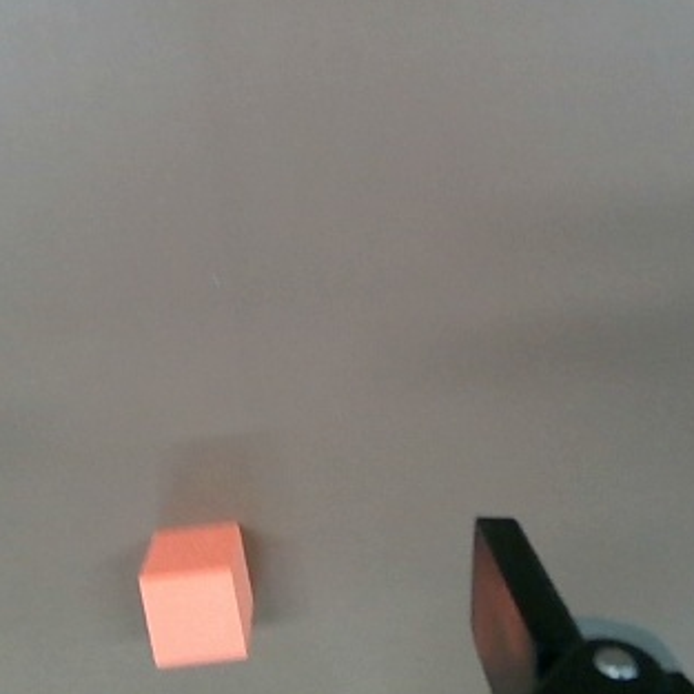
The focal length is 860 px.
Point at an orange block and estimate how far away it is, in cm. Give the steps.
Pixel: (198, 599)
Opposite edges: (188, 529), (204, 663)
Apparent span = sqrt((204 - 188)^2 + (663 - 529)^2) = 135 px
Real span: about 8.5 cm
Depth = focal length * real span / apparent span = 860 * 8.5 / 135 = 54.1 cm
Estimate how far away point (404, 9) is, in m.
0.538
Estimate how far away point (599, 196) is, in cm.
55.6
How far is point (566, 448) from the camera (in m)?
0.588
